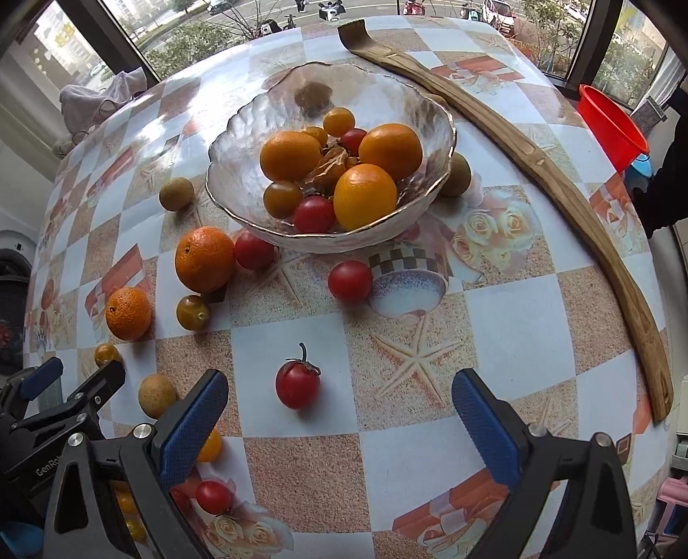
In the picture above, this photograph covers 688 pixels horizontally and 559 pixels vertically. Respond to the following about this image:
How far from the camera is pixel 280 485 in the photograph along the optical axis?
0.392 feet

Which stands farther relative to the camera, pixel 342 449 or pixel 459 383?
pixel 342 449

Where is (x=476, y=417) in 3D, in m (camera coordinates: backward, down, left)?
(-0.084, 0.050, -0.049)

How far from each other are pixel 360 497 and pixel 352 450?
29mm

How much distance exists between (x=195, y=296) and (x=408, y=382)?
12.7cm

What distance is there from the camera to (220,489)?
0.369 ft

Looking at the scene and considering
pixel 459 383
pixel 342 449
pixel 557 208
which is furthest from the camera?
pixel 557 208

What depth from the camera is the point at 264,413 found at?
13.3 centimetres

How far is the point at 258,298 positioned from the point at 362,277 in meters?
0.063

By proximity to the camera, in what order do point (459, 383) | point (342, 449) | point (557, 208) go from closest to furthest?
point (459, 383), point (342, 449), point (557, 208)

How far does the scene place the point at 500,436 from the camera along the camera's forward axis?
0.065m

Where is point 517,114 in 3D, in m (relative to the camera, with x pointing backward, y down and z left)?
(-0.169, -0.142, -0.147)

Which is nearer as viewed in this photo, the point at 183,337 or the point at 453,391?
the point at 453,391

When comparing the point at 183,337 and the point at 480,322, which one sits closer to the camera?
the point at 480,322

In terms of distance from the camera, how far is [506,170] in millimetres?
156

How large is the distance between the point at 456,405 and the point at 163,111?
409 mm

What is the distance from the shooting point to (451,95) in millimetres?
171

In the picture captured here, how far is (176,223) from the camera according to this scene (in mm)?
180

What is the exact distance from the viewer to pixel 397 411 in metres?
0.125

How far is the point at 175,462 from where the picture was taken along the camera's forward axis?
2.24 inches

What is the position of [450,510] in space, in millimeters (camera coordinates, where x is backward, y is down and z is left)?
(-102, 124, -59)

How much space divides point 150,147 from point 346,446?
1.090 feet

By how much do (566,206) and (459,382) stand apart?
136mm
